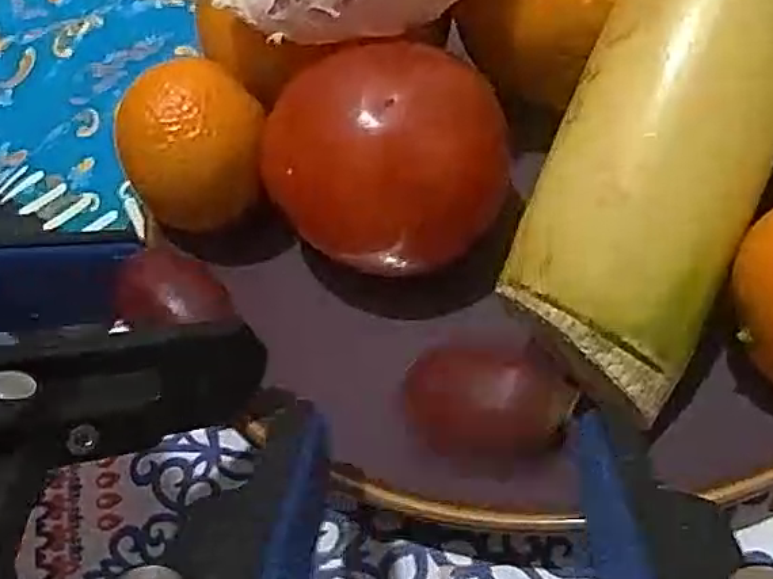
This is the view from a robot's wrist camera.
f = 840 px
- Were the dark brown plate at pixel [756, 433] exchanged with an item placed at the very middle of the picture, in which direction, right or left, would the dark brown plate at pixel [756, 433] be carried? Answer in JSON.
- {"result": "left"}
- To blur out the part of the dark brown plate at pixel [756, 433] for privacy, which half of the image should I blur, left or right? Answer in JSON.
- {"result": "right"}
